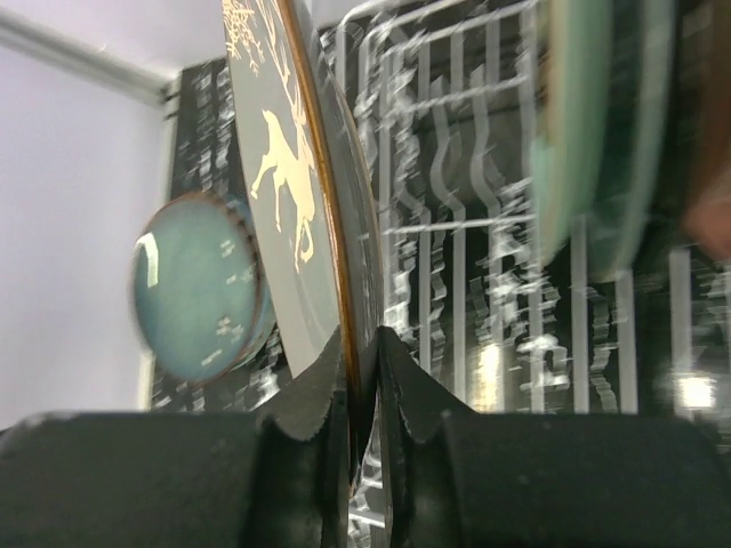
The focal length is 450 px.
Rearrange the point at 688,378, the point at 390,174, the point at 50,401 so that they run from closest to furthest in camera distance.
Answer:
the point at 688,378 < the point at 390,174 < the point at 50,401

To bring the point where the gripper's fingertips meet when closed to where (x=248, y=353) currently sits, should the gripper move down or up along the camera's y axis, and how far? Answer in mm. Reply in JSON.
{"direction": "down", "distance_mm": 59}

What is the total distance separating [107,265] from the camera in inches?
25.98

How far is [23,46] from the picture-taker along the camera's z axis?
549mm

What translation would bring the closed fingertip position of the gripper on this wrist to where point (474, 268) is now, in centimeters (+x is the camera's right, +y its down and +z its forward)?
(9.1, -2.8, 23.4)

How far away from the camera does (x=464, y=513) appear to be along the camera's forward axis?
0.034 metres

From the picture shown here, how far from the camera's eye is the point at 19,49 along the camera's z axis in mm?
549

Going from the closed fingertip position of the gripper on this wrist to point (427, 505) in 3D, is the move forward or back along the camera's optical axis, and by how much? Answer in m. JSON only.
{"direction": "back", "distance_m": 0.096}

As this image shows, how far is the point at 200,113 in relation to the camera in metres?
0.605

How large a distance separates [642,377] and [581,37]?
24.0 centimetres

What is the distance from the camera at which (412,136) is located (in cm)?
42.3

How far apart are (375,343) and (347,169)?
4.8 cm

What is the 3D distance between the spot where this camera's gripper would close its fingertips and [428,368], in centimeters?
26.6

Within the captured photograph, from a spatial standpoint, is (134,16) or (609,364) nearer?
(609,364)

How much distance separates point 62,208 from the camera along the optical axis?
0.605 m

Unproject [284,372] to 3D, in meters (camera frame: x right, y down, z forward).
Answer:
(-0.094, 0.104, 0.496)

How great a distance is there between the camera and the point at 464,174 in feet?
1.289

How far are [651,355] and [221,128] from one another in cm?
53.7

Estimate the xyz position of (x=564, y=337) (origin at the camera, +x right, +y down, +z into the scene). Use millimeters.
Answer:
(149, 45, 341)

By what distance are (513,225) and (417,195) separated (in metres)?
0.095

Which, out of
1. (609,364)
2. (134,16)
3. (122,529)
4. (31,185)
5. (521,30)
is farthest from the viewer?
(31,185)

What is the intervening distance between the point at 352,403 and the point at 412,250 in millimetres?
315

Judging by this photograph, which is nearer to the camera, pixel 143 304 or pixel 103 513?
pixel 103 513

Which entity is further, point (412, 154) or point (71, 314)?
point (71, 314)

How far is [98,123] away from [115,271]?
213mm

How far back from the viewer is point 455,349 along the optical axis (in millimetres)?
389

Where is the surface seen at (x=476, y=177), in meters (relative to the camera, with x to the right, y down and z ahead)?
(0.092, -0.088, 0.386)
